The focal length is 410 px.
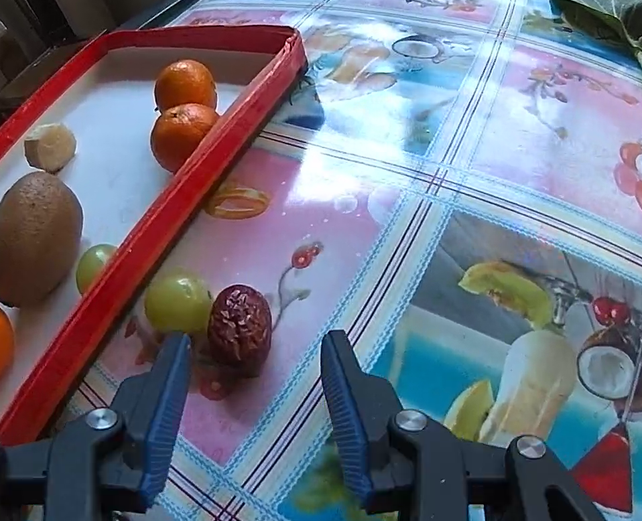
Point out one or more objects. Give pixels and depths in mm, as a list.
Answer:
- jujube [239,319]: 127 mm
- worktop [492,173]: 160 mm

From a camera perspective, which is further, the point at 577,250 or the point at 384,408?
the point at 577,250

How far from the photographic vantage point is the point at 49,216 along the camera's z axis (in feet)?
0.468

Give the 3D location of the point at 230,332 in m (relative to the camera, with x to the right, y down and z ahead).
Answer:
(-0.028, 0.023, 0.125)

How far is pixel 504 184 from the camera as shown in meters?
0.156

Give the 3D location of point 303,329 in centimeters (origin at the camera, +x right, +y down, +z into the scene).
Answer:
(-0.6, 2.4, 13.9)

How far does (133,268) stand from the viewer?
0.462 ft

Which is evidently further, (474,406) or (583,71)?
(583,71)

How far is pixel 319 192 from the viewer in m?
0.171

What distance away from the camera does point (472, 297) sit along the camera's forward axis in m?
0.134

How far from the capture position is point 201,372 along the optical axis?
136 millimetres

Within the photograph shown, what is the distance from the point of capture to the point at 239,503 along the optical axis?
0.110m

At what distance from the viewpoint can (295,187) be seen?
0.574 feet

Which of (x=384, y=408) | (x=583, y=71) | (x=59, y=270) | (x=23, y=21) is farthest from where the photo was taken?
(x=23, y=21)

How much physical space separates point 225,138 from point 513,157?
0.410 feet

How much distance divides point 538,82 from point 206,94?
17.9 cm

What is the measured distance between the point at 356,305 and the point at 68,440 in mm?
101

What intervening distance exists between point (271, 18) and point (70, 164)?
186 millimetres
